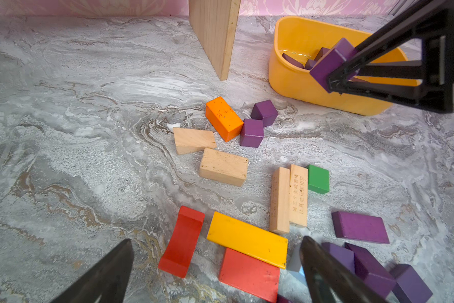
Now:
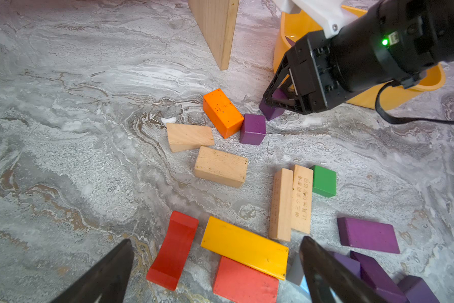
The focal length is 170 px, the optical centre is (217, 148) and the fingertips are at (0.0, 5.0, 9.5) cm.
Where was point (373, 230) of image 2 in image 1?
[364, 222]
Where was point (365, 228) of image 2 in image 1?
[357, 221]
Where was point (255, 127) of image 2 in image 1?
[254, 131]
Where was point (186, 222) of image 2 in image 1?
[194, 215]
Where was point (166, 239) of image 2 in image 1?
[174, 232]
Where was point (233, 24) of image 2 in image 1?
[232, 40]
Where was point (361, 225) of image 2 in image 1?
[353, 218]
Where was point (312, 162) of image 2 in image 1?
[306, 162]
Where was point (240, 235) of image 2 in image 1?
[243, 228]
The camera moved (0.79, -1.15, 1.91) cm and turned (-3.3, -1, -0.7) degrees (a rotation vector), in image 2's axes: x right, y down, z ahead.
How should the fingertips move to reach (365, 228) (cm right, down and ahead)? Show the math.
Same point in image 1: (357, 221)
Lens distortion: small
With the camera's turn undone = (357, 221) rotated by (3.3, 1, 0.7) degrees = (358, 212)
Disparity in y = 212 − 228 = -16 px
Pixels from centre = 212 − 148 = 64 px
Depth = (focal length × move down − pixels from centre × move ahead) ÷ disparity = (170 × (-1.15) − 64 × 1.91) ÷ (-16) = (-195.5 − 122.24) ÷ (-16) = -317.74 ÷ (-16) = 19.9 cm
Right of the camera ≈ 17.4 cm
Down from the camera ≈ 8.7 cm
Offset = (right, down, depth) − fingertips = (17.4, 8.7, 19.9) − (0.0, 5.0, 9.5) = (17.4, 3.7, 10.4) cm
Between the fingers? no
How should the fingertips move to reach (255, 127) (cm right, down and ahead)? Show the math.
Same point in image 1: (254, 131)
Lens distortion: small
With the camera's turn undone = (254, 131) rotated by (3.3, 1, 0.7) degrees = (258, 121)
Disparity in y = 121 − 127 = -6 px, too small to triangulate
Estimated depth ≈ 22.3 cm
Right of the camera ≈ 5.0 cm
Down from the camera ≈ -2.6 cm
Offset = (right, down, depth) − fingertips = (5.0, -2.6, 22.3) − (0.0, 5.0, 9.5) = (5.0, -7.6, 12.8) cm
Between the fingers? no
